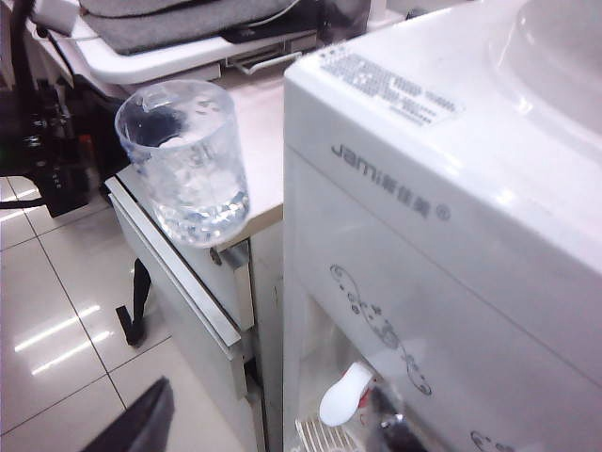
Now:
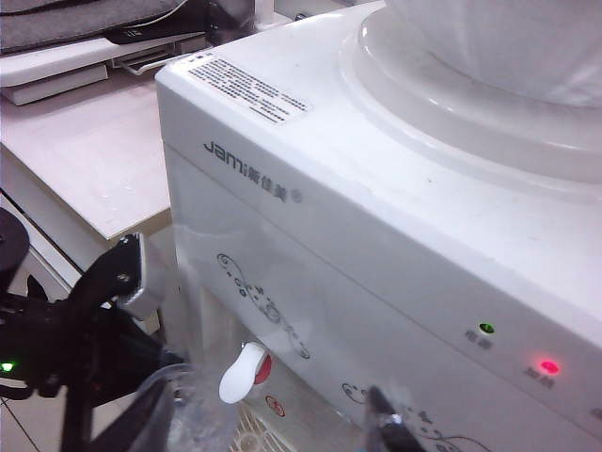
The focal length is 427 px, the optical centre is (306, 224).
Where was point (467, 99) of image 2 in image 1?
out of view
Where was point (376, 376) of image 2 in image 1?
[521, 433]
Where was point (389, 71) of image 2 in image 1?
[564, 65]
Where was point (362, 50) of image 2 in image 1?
[523, 39]
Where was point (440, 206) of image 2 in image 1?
out of view
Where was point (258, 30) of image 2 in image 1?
[369, 28]
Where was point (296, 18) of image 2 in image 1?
[409, 15]
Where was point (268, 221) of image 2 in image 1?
[399, 237]
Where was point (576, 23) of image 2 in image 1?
out of view
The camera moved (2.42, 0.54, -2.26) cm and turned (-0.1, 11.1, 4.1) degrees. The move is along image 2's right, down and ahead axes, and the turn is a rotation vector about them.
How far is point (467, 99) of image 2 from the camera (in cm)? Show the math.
Same point in image 1: out of view, so can't triangulate
Depth ≈ 20.4 cm
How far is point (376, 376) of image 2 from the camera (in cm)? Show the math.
Same point in image 1: (521, 433)
Lens distortion: small
With the camera's turn undone = (521, 433) rotated by (0.1, -11.1, -4.1) degrees = (438, 404)
Shift in x = 438 - 376 = 62 px
Pixels from centre = 438 - 306 = 132 px
Depth = (focal length × move right - pixels from centre × move ahead) / shift = (427 × 2.42 - 132 × (-2.26)) / 62 = (1033.34 - (-298.32)) / 62 = 1331.66 / 62 = 21.5 cm
